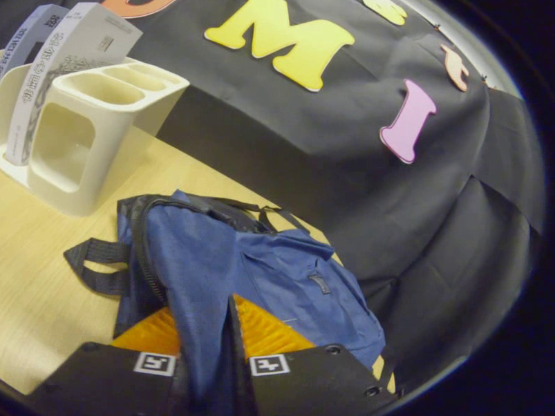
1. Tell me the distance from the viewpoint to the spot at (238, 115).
21 inches.
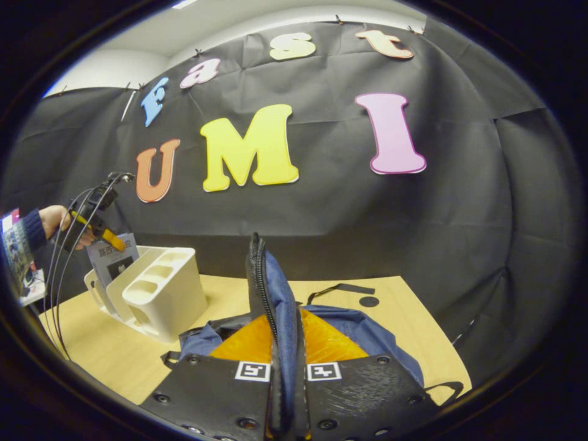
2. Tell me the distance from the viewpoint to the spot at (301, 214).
23 inches.
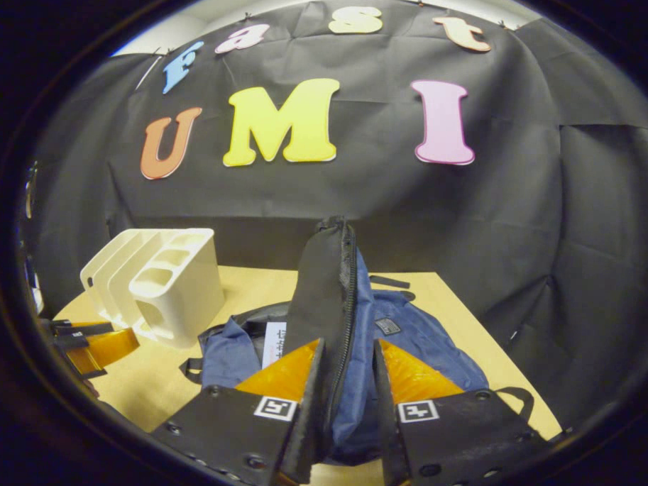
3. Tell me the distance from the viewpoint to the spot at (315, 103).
22 inches.
